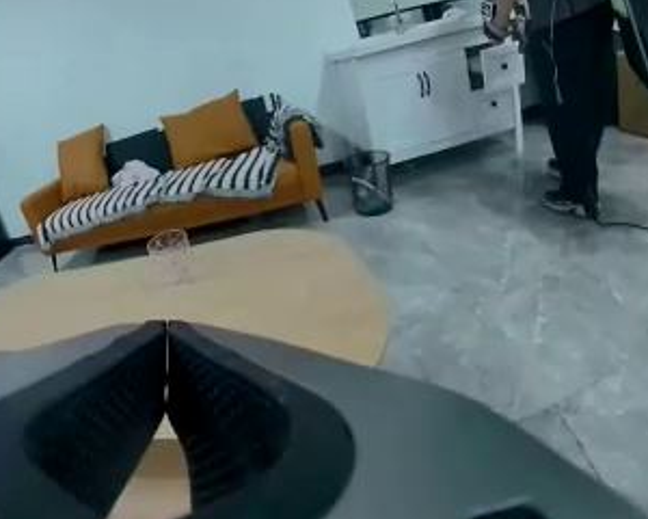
The scene depth at the white counter located at (430, 91) is 168 centimetres.
Going straight from the white counter located at (430, 91) to the surface at (104, 156) covers 202 centimetres.
The z-distance from the camera to the surface at (461, 55) is 162 centimetres.
The depth of the surface at (208, 135) is 171 centimetres.
The surface at (424, 373) sits 96 centimetres from the camera.
The depth of the surface at (463, 161) is 208 centimetres.
From where the picture was taken, the surface at (247, 52) is about 173 centimetres away.
From the look of it, the surface at (314, 247) is 70 centimetres from the camera.
